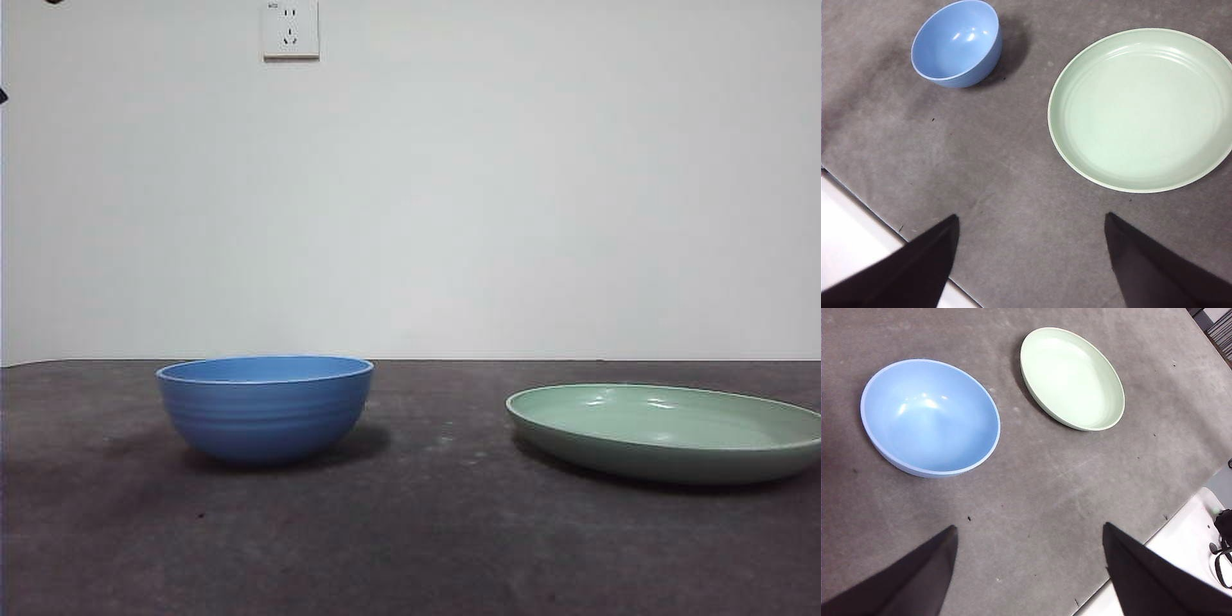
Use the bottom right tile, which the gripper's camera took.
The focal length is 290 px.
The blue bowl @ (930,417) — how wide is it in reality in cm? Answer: about 13.8 centimetres
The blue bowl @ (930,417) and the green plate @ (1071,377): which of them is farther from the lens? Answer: the green plate
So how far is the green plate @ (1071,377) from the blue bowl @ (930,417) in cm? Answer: about 26.5 centimetres
